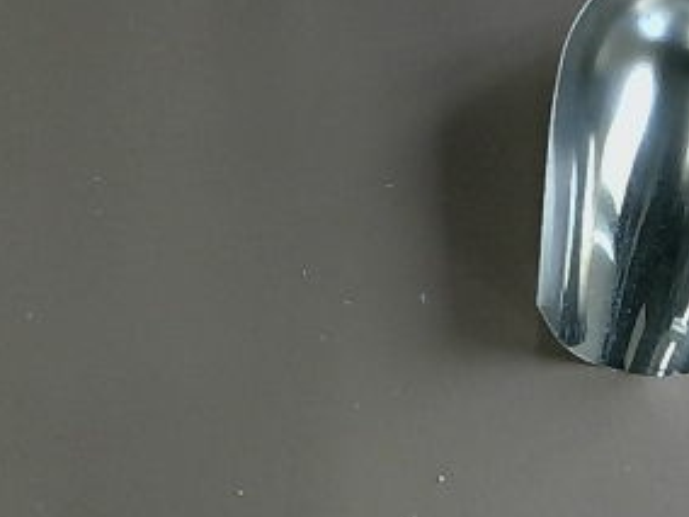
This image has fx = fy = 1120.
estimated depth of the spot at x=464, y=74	40.6 centimetres
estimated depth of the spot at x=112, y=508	40.2 centimetres
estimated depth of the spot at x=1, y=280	41.4 centimetres
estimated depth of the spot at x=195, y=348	40.5 centimetres
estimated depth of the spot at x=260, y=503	39.7 centimetres
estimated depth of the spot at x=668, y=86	37.7 centimetres
